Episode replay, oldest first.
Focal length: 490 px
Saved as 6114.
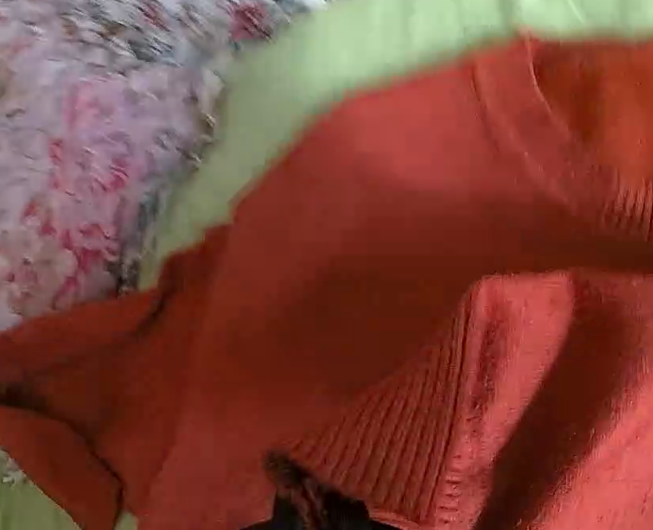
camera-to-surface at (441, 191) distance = 19.0 centimetres
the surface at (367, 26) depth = 24.2 centimetres
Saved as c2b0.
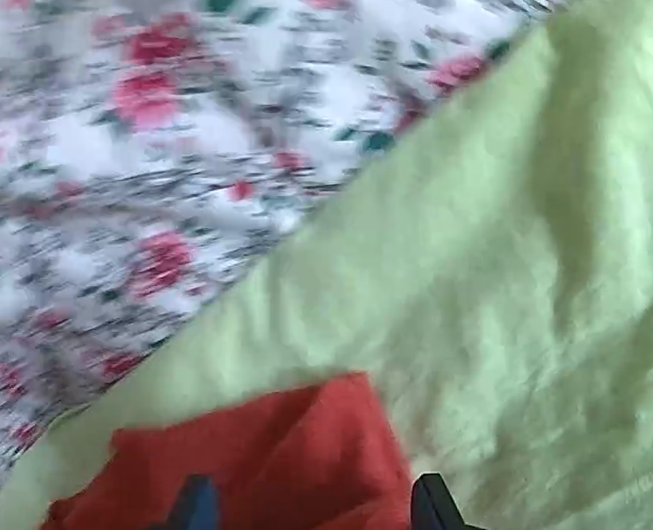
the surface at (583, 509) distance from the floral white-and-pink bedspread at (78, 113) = 26.7 centimetres
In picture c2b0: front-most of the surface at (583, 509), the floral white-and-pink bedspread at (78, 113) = the surface at (583, 509)
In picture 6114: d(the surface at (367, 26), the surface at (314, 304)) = 15.6 centimetres
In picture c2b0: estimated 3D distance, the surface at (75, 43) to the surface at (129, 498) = 26.1 centimetres
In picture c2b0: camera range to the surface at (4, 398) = 34.3 centimetres
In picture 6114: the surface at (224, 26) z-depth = 29.6 centimetres
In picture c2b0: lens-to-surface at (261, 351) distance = 26.4 centimetres
